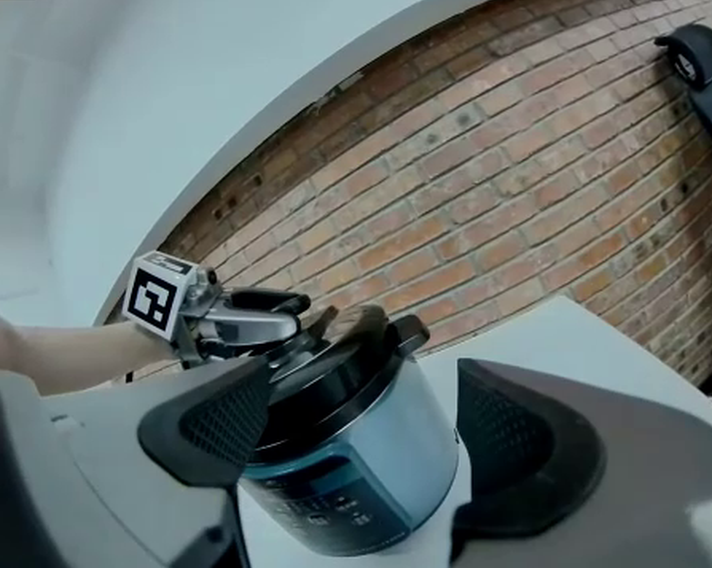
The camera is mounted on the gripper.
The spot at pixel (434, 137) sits 18.0 in from the camera.
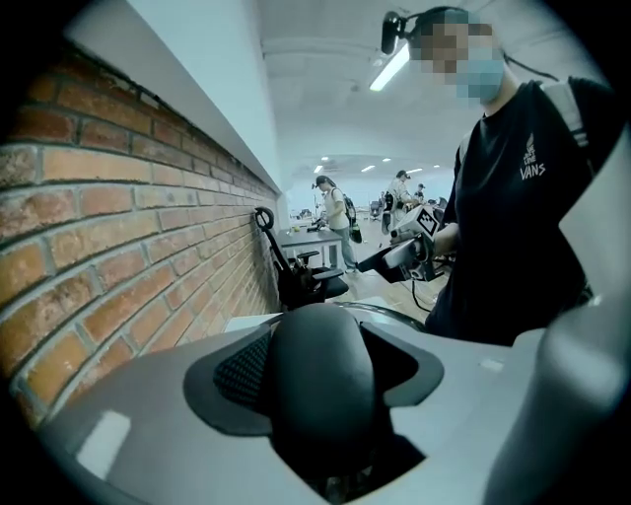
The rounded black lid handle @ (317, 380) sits 2.7 in from the camera.
